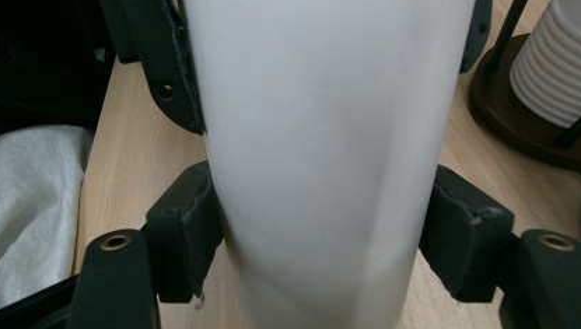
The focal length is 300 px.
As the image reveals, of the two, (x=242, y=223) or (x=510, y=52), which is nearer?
(x=242, y=223)

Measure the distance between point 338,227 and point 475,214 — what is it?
1.20 inches

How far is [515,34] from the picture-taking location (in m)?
0.227

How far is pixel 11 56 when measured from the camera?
10.39 inches

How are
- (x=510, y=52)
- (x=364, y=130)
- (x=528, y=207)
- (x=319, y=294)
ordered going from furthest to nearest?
1. (x=510, y=52)
2. (x=528, y=207)
3. (x=319, y=294)
4. (x=364, y=130)

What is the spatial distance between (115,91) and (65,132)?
61mm

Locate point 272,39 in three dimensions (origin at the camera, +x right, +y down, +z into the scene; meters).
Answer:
(-0.003, -0.020, 0.049)

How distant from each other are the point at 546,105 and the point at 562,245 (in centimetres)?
14.3

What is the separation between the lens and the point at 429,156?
6.6cm

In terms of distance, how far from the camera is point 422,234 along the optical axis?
0.088 metres

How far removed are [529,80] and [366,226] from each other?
0.168m

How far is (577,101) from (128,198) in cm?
26.2

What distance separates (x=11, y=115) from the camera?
0.257m

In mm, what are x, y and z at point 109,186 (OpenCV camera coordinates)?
(-124, 15, 206)

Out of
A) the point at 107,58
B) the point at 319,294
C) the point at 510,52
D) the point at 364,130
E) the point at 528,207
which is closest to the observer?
the point at 364,130

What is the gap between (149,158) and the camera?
21.4cm

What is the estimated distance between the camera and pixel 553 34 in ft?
0.496

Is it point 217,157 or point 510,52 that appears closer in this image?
point 217,157

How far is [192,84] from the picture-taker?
0.066 metres

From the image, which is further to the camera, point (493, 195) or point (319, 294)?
point (493, 195)

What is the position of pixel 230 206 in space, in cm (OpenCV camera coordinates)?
(-1.5, 1.0, 7.5)

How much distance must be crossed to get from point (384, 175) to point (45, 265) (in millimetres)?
204

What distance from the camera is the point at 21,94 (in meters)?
0.262
